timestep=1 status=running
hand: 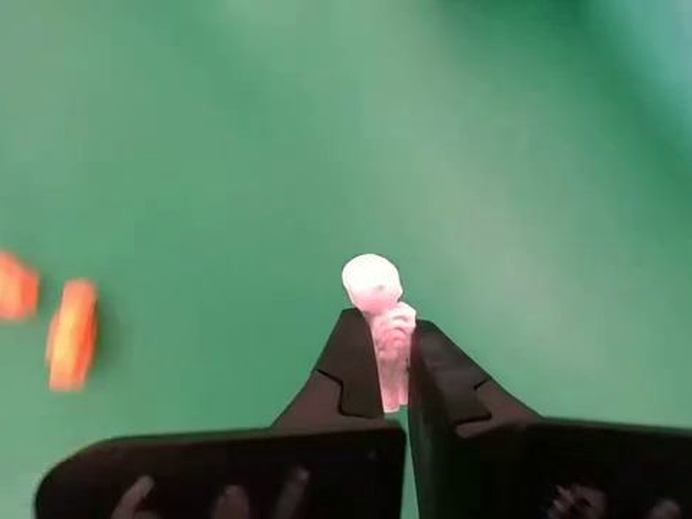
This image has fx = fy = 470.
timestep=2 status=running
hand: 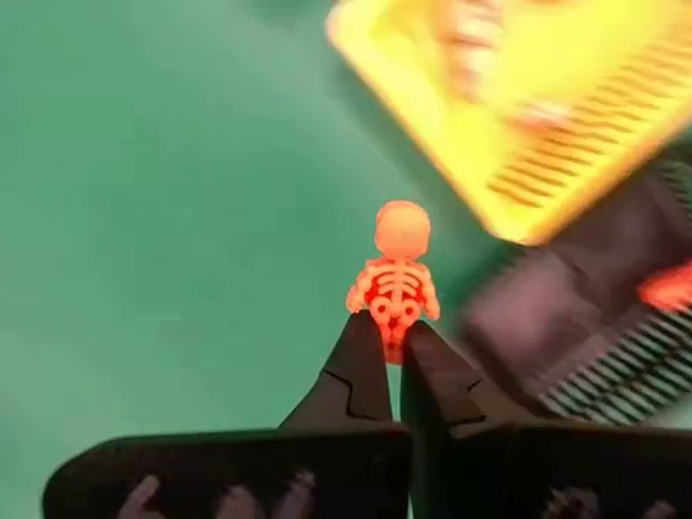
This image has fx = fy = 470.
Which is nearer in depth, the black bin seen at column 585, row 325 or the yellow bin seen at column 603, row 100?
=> the yellow bin
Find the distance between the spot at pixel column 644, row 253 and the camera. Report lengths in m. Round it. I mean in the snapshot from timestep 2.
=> 0.25 meters
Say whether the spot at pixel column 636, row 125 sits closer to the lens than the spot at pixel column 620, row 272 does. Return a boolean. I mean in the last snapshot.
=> true
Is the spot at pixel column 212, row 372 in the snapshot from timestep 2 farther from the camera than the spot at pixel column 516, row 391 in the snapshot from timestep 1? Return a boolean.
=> true
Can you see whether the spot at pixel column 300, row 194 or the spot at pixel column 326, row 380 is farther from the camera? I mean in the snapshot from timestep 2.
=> the spot at pixel column 300, row 194
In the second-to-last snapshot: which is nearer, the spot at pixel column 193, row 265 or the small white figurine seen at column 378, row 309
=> the small white figurine seen at column 378, row 309
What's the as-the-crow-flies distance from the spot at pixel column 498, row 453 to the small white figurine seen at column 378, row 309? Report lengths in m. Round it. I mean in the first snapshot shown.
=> 0.06 meters
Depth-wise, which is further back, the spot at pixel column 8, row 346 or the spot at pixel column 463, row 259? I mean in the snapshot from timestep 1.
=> the spot at pixel column 8, row 346
